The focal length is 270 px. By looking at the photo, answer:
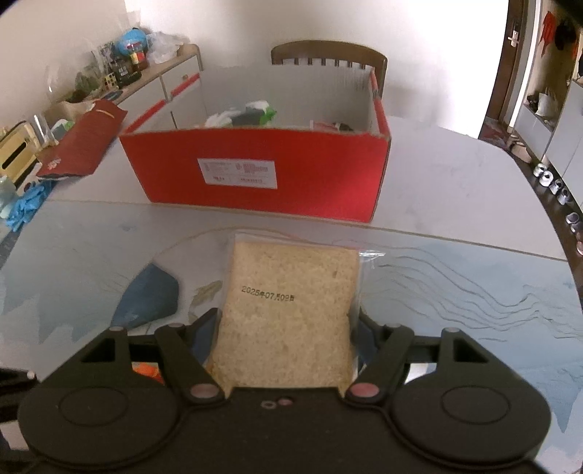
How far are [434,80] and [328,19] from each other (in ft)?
1.59

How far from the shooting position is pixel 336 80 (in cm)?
33.4

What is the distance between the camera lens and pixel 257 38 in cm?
85.3

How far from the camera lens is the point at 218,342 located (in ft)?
0.39

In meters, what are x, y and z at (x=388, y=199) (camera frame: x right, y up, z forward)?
(0.122, 0.058, 0.301)

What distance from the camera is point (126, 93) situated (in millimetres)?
634

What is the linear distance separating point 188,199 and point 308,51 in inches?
35.62

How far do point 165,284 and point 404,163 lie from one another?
1.115 feet

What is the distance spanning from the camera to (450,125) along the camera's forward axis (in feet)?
3.14

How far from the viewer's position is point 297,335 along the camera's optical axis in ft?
0.39

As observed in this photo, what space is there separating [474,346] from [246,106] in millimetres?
314

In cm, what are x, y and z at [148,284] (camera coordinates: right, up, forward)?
(-13.9, -3.7, 25.1)

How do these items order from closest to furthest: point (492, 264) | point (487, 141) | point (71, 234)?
1. point (492, 264)
2. point (71, 234)
3. point (487, 141)

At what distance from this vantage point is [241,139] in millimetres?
221

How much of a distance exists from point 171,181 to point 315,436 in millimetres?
300

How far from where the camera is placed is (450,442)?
0.114 feet

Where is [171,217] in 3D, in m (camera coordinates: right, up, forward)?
(-0.138, 0.038, 0.308)

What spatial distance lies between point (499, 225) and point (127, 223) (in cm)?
48.3

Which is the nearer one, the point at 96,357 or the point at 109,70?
the point at 96,357

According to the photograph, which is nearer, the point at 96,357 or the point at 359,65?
the point at 96,357

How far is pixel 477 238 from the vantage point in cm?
25.9

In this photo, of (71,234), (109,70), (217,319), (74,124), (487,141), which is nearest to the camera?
(217,319)

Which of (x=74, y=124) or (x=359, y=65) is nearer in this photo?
(x=74, y=124)
